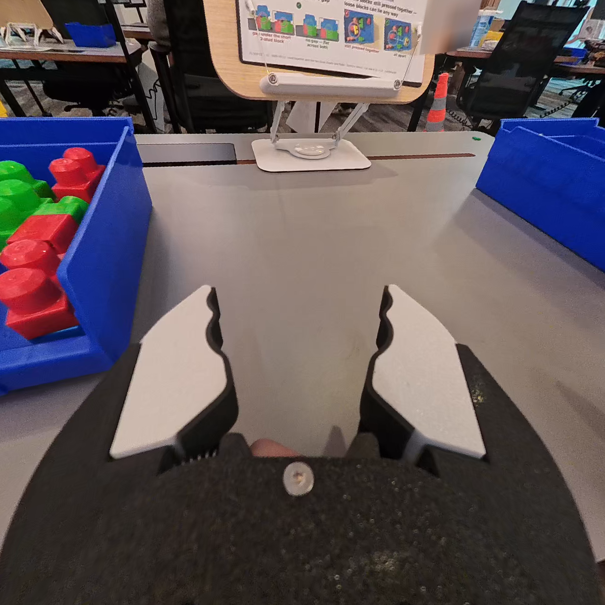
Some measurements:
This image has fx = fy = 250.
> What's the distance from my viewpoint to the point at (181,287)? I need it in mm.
265
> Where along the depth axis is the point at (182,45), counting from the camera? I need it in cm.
116.9
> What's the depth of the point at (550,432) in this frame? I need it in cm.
19.0
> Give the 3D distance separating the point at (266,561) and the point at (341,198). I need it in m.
0.435
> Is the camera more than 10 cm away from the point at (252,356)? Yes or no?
yes
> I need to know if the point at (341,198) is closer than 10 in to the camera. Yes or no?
no
